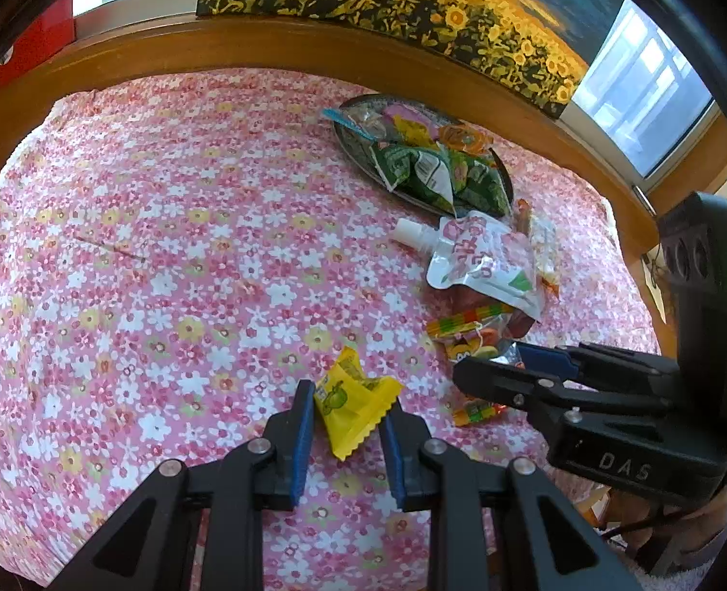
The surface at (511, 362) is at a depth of 5.7 inches.
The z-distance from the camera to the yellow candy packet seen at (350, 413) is 3.7 inches.
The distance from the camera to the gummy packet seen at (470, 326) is 5.9 inches.
